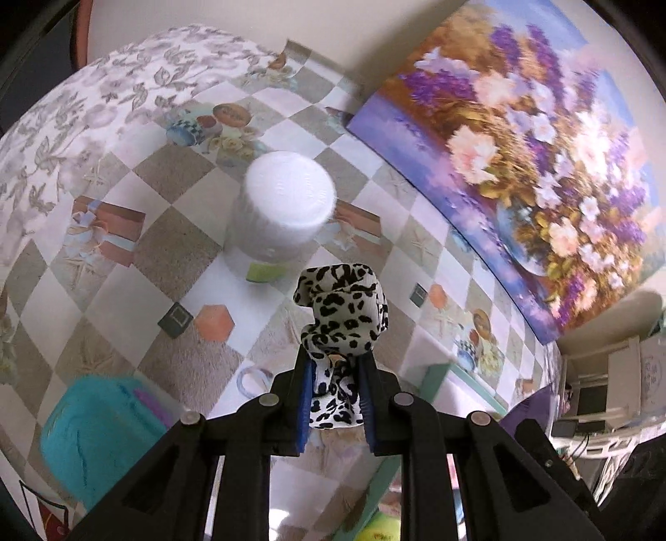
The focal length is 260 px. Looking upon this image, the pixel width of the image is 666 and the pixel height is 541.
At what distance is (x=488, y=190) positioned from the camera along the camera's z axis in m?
0.288

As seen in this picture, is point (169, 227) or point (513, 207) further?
point (513, 207)

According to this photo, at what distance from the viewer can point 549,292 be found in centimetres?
33.9

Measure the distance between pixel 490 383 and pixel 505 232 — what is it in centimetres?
22.5

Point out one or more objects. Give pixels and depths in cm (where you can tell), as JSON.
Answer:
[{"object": "leopard-print fabric scrunchie", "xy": [344, 308], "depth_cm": 10.9}, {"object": "white-capped bottle", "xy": [283, 212], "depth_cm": 11.6}, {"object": "teal cloth", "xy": [96, 433]}]

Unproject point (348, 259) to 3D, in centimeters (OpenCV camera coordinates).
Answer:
(1.6, -2.6, 24.9)

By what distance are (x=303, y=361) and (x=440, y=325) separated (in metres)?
0.228

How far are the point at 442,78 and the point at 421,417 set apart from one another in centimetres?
34.5

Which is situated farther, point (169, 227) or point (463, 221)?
point (463, 221)

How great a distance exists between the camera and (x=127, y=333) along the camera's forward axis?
0.147m

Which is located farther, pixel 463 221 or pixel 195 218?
pixel 463 221

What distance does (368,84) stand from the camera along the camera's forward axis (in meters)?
0.281

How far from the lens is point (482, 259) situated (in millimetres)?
360

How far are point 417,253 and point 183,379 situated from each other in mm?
275

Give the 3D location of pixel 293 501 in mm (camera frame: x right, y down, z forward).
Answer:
(-34, 187, 162)

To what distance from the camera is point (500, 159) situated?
0.253 m

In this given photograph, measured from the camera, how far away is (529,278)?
1.123 feet

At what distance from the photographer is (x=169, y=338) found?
16.2 centimetres
